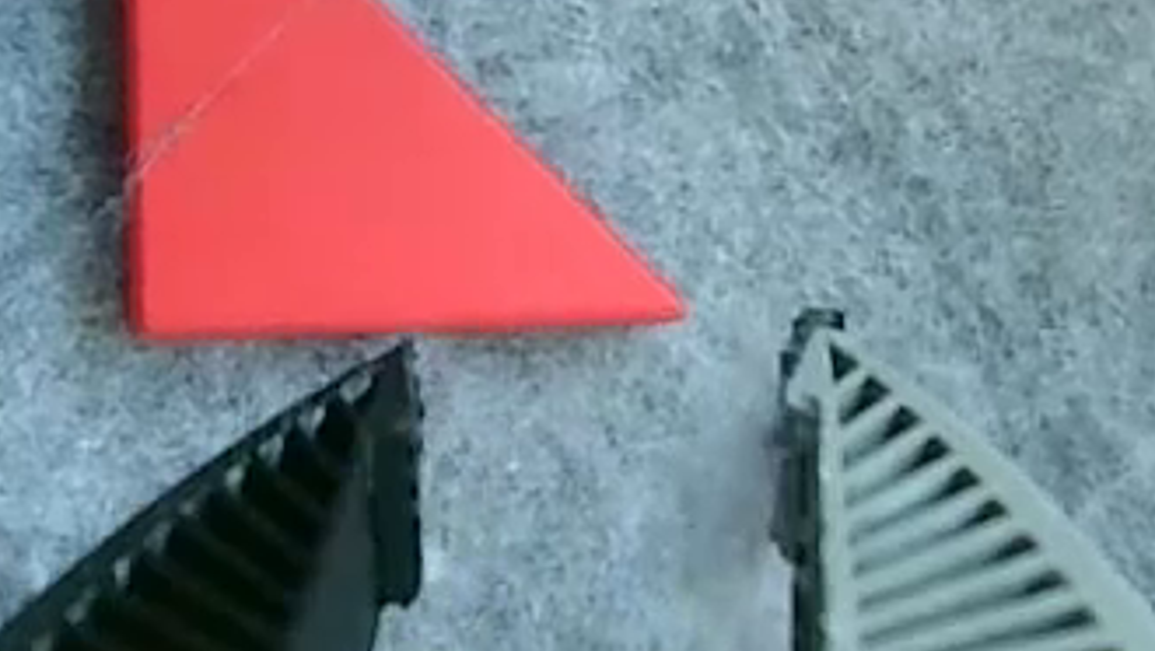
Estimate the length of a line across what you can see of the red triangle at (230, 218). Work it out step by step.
True span ≈ 4.9 cm
Edges: (130, 321), (414, 31)
Span in pixels = √((414 − 130)² + (321 − 31)²) = 406 px
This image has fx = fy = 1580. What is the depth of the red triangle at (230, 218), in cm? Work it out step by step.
Distance from the camera = focal length × true span / span in pixels = 1580 × 4.9 / 406 = 19.1 cm
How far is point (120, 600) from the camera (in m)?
0.10
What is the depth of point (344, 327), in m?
0.18
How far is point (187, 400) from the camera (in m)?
0.18
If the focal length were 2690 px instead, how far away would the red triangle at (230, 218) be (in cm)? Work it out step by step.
Distance from the camera = focal length × true span / span in pixels = 2690 × 4.9 / 406 = 32.5 cm
